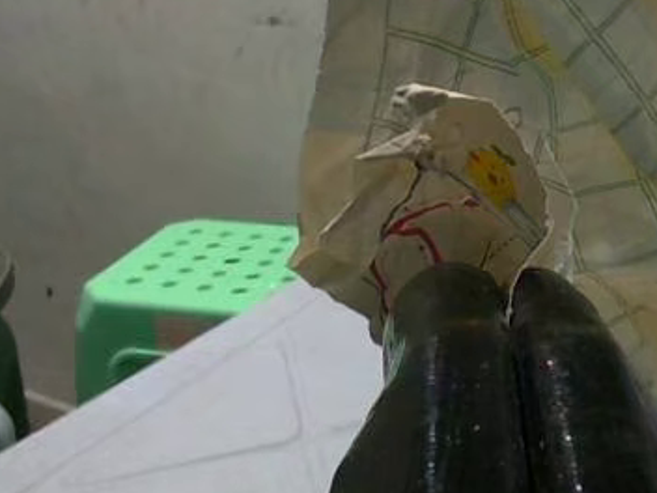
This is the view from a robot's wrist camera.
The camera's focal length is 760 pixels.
### How far does the camera sit from the point at (109,0)?
A: 1.90 m B: 1.08 m
B

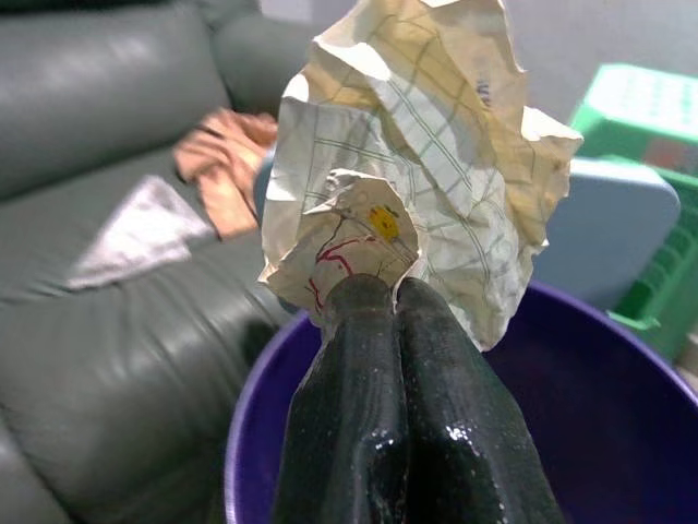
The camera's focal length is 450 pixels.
### How far does the camera sit from the point at (381,38)?
A: 0.22 m B: 0.11 m C: 0.16 m
B

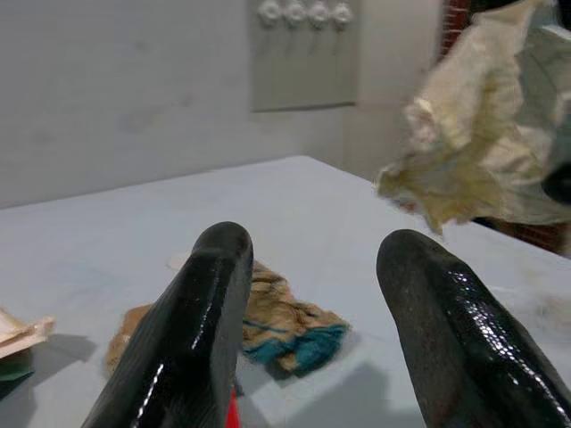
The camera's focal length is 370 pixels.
### How far does the camera sit from the point at (347,157)?
A: 1.59 m B: 0.96 m
B

